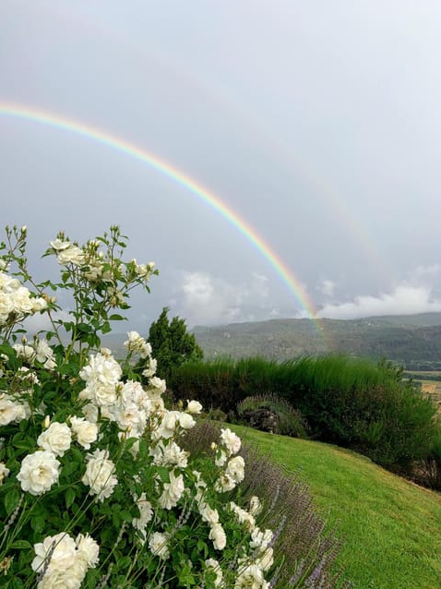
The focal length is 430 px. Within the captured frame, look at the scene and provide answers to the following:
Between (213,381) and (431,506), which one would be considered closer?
(431,506)

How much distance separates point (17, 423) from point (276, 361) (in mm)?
9582

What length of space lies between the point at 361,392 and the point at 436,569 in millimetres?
5021

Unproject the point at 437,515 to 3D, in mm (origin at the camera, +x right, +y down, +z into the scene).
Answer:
(2857, 2910, 5596)

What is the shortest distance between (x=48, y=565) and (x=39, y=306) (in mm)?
1157

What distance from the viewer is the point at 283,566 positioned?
8.35 ft

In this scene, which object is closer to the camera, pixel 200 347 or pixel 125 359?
pixel 125 359

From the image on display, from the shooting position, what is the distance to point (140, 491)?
177 centimetres

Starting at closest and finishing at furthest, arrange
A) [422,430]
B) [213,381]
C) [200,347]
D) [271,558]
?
[271,558] < [422,430] < [213,381] < [200,347]

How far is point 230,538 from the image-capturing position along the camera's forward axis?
2245mm

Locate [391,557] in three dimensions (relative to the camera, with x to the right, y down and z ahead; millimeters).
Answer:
(1618, 2484, 4022)

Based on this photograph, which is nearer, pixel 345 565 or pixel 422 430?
pixel 345 565

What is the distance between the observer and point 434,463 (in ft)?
28.1

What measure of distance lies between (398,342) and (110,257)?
4829 centimetres

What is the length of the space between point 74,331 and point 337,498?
4299 millimetres

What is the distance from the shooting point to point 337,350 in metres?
10.7

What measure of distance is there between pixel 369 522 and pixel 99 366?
4.28m

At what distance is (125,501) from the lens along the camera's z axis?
6.01 ft

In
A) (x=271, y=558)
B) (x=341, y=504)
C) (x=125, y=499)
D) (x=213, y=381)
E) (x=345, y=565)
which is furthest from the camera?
(x=213, y=381)

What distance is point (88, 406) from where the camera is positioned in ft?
6.34

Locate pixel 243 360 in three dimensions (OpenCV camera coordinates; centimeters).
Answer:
(62, 182, 1166)

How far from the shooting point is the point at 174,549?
200cm

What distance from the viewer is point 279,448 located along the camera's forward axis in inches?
271
